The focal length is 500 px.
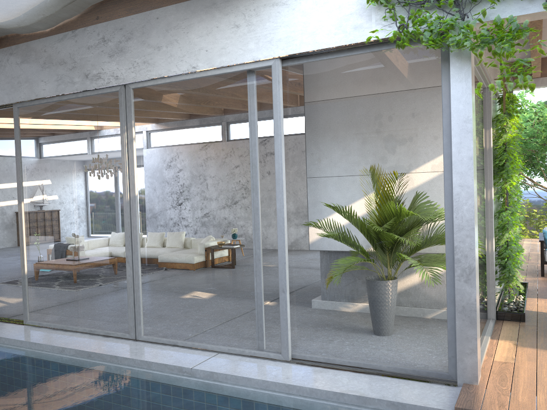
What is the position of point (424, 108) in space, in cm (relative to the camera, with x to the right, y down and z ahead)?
(120, -77, 398)

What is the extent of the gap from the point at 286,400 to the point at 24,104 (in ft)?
15.4

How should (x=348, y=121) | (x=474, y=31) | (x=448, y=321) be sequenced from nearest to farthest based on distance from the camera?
(x=474, y=31), (x=448, y=321), (x=348, y=121)

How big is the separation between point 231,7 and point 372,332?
3188mm

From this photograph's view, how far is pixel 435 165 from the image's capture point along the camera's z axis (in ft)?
13.0

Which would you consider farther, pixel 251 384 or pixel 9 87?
pixel 9 87

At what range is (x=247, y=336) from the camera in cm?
474

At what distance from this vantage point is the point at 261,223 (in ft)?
15.2

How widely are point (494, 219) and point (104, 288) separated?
4.39 metres

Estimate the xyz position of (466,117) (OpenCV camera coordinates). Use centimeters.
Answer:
(145, -65, 375)

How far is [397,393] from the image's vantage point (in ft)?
12.3

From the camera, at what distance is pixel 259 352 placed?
4.68m

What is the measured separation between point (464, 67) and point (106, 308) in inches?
171

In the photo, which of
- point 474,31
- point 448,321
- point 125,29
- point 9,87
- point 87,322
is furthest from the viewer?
point 9,87

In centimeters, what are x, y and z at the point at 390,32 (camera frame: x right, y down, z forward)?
(90, -132, 384)

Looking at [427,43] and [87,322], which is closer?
[427,43]

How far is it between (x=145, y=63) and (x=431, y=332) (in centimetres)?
376

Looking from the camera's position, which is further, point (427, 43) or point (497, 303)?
point (497, 303)

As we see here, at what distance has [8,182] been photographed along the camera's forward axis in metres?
16.8

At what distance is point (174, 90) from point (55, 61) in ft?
5.80

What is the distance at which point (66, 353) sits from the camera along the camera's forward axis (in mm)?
5237

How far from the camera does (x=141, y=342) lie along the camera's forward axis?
17.4ft

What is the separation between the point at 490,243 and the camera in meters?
5.51
